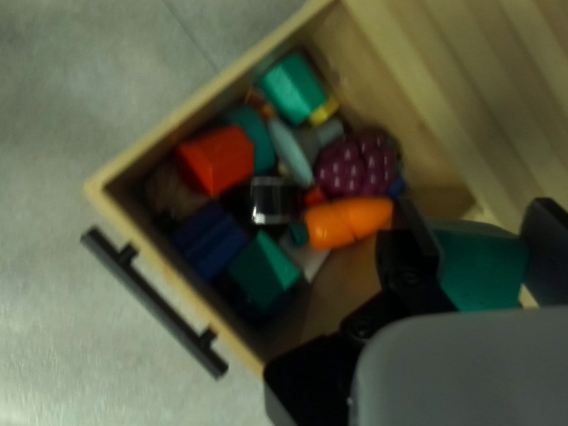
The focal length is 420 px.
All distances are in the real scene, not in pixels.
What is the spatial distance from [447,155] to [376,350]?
19.5 cm

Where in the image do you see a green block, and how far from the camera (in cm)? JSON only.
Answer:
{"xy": [480, 268], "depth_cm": 14.9}

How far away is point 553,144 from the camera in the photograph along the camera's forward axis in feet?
0.850

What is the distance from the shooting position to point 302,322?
0.286 meters

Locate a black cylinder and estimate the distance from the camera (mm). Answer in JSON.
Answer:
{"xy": [273, 200], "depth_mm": 314}

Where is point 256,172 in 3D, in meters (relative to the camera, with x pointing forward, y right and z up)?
(0.318, -0.020, 0.030)

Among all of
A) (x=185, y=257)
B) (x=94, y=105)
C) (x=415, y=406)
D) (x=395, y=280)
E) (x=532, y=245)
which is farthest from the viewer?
(x=94, y=105)

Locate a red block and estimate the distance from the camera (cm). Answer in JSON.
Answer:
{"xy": [216, 160], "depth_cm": 27.6}

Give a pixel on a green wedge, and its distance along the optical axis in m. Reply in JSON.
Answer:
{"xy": [263, 270], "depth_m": 0.294}

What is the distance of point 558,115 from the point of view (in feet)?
0.852

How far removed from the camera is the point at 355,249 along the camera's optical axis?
322 mm

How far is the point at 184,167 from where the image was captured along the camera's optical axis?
11.24 inches

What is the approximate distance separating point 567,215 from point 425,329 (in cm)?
9.0

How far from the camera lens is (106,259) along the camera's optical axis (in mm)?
270

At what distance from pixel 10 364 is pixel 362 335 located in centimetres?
32.9

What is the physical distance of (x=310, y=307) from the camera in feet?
0.967

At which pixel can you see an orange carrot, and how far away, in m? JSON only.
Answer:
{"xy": [351, 221], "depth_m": 0.315}

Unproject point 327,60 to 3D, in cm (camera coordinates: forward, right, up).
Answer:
(31.5, 3.3, 11.5)

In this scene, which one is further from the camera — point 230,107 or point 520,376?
point 230,107

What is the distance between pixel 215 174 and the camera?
27.5 centimetres

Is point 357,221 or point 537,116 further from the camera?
point 357,221

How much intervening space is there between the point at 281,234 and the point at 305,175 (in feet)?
0.180

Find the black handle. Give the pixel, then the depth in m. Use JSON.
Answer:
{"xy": [153, 302], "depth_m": 0.278}
